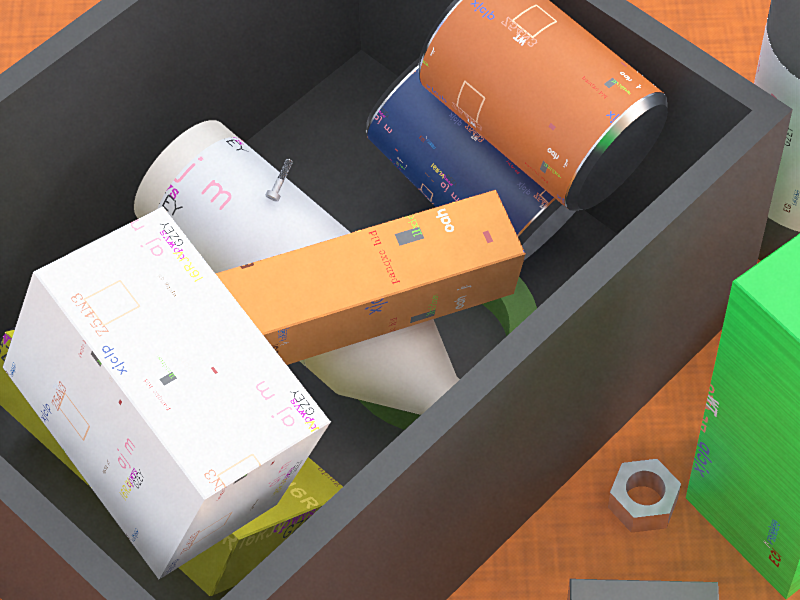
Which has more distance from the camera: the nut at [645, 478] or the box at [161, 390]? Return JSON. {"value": "nut"}
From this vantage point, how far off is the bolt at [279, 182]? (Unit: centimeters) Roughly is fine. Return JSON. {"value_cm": 100}
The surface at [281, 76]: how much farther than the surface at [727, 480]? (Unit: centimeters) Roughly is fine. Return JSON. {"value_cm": 17}
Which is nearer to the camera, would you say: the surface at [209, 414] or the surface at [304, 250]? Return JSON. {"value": "surface at [209, 414]"}
